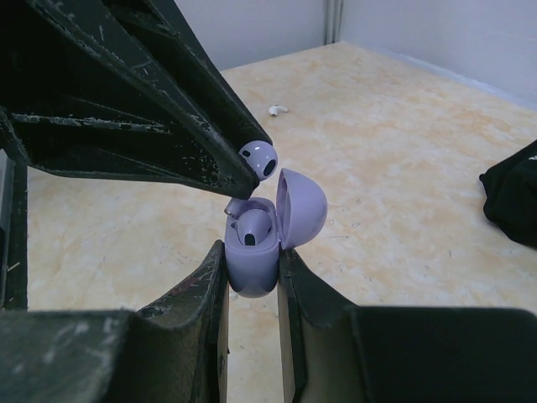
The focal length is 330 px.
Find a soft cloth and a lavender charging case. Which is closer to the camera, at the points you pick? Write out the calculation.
Soft cloth: at (509, 182), depth ~ 31.2 cm
Lavender charging case: at (299, 213), depth ~ 11.2 cm
Depths: 11.2 < 31.2
Answer: lavender charging case
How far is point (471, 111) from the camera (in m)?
0.508
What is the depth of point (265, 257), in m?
0.114
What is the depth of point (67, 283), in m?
0.307
